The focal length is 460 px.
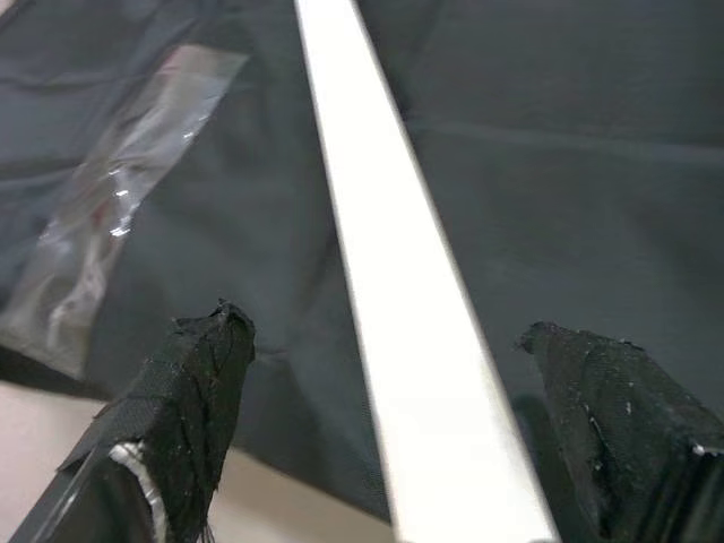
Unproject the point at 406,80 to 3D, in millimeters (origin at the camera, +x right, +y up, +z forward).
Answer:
(20, 93, 221)

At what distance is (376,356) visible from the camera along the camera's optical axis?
0.121 m

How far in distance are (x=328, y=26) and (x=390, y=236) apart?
0.119 meters

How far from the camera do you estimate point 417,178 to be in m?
0.149

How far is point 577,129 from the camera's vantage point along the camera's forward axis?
7.26 inches

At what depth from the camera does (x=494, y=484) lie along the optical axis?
0.317 ft

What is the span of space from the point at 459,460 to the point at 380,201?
81 millimetres

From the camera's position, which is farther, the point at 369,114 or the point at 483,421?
the point at 369,114

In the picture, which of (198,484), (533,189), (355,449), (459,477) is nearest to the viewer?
(198,484)

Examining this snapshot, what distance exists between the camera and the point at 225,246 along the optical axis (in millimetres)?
200

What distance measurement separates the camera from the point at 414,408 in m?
0.109

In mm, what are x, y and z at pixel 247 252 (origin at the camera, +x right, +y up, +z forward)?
(-50, 8, 195)

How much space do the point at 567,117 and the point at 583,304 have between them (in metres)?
0.085

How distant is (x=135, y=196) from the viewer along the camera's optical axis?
228 mm

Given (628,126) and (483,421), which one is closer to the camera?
(483,421)

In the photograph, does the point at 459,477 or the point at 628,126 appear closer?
the point at 459,477

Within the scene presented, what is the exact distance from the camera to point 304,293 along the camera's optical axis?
17.9 centimetres

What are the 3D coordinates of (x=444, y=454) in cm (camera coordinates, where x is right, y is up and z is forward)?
(1.7, -4.0, 10.1)

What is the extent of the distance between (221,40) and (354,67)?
5.38 inches

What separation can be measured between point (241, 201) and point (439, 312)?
0.121 m

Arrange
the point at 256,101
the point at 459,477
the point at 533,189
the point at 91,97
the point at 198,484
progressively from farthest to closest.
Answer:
1. the point at 91,97
2. the point at 256,101
3. the point at 533,189
4. the point at 459,477
5. the point at 198,484

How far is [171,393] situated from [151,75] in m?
0.274

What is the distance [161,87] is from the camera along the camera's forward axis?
26.8 centimetres
